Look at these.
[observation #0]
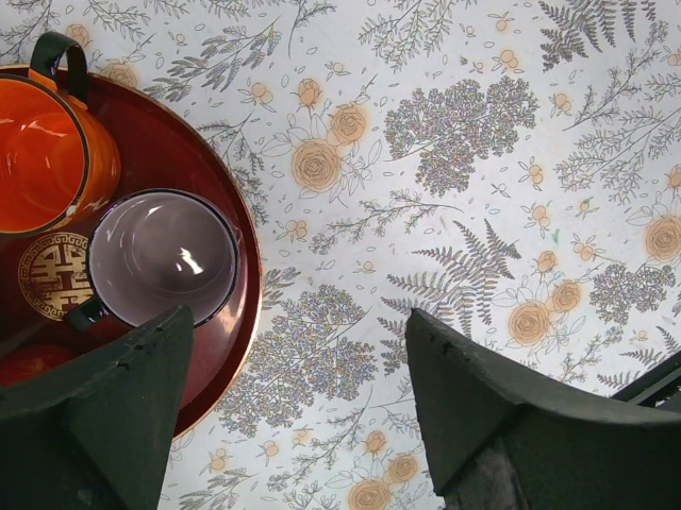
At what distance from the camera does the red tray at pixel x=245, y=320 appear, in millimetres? 359 mm
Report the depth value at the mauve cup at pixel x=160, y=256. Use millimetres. 338 mm
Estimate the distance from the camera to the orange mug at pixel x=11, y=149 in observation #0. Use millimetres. 302 mm
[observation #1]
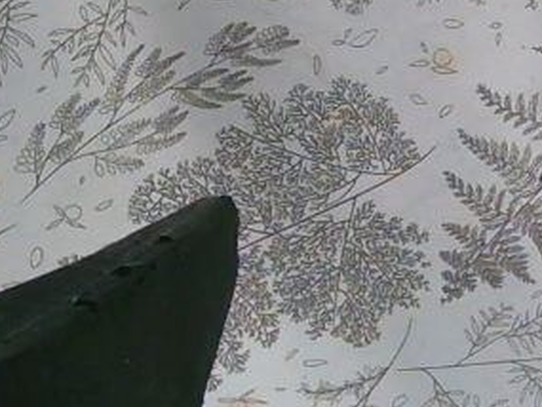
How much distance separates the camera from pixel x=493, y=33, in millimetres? 317 mm
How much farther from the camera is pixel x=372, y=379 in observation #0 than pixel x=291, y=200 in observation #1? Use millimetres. 76 mm
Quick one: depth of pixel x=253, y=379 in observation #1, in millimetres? 338 mm
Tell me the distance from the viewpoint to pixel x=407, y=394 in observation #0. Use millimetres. 411 mm
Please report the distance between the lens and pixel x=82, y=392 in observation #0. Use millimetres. 75 mm
